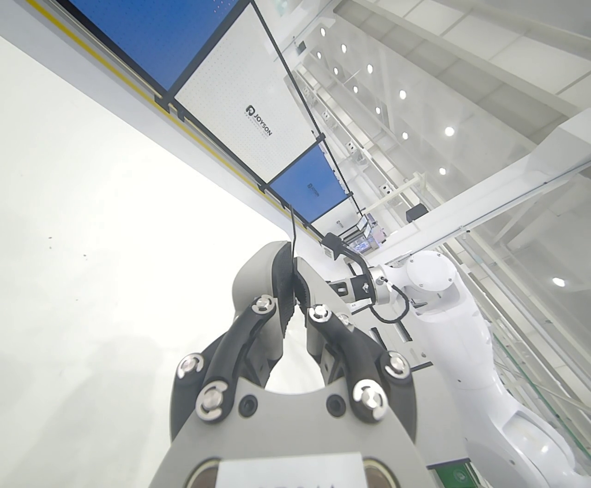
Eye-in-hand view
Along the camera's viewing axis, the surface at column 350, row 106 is 5.475 metres out.
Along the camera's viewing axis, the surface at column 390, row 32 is 3.810 metres out.
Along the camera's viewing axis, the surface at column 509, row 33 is 2.670 metres out.
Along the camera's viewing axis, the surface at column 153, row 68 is 1.571 metres out.
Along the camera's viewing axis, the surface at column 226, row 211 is 0.510 metres out.
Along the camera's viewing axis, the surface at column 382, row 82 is 4.485 metres out.
